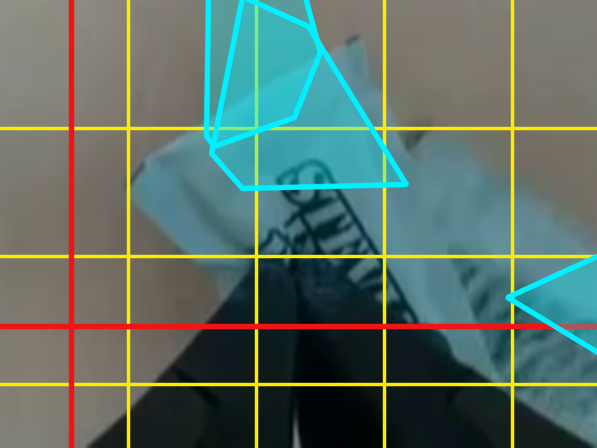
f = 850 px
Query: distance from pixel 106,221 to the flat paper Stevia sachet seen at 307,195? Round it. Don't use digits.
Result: one inch
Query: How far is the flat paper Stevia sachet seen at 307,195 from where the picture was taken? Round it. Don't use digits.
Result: five inches
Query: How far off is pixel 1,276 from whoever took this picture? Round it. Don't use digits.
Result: five inches
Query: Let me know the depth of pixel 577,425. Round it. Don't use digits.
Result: five inches
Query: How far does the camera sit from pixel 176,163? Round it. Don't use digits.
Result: four inches
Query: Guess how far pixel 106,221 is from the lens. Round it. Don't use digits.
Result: five inches
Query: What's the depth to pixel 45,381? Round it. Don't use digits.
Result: five inches
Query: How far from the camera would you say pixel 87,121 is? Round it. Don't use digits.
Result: five inches
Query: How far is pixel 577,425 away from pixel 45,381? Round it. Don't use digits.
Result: three inches
